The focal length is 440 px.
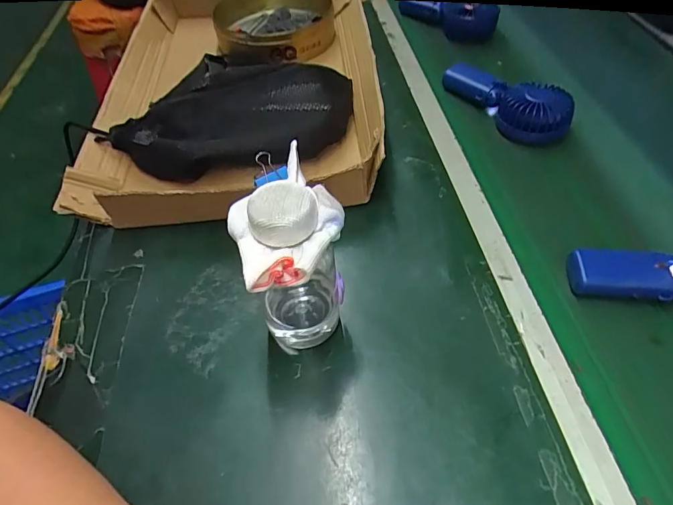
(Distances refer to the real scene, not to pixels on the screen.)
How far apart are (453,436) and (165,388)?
228 millimetres

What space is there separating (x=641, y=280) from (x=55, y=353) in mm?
516

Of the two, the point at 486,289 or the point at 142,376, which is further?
the point at 486,289

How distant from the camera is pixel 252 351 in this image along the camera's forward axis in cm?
36.9

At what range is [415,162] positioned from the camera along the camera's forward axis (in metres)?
0.51

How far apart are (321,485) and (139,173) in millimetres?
384

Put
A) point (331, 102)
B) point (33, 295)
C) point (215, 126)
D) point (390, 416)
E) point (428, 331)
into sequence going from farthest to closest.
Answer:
point (33, 295)
point (331, 102)
point (215, 126)
point (428, 331)
point (390, 416)

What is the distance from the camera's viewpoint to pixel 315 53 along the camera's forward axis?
72.7cm

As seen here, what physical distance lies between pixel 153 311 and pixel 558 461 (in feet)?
1.14

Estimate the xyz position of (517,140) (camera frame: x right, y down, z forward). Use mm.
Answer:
(225, -140, 545)

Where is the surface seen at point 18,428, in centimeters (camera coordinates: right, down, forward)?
(-21.3, 11.7, 29.3)

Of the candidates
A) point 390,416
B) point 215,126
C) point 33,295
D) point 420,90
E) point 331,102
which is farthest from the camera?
point 33,295

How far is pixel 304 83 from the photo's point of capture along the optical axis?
0.51 meters

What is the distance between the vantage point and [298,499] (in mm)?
303

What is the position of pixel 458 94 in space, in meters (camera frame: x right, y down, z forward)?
(0.180, -0.234, 0.647)

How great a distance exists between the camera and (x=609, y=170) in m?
0.55

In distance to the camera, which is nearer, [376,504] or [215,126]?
[376,504]

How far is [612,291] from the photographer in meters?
0.39

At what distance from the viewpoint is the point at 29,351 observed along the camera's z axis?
874 millimetres

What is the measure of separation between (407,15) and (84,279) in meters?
0.76

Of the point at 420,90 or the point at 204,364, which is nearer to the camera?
the point at 204,364

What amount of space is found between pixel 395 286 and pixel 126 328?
0.25 meters

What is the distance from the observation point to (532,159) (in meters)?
0.53
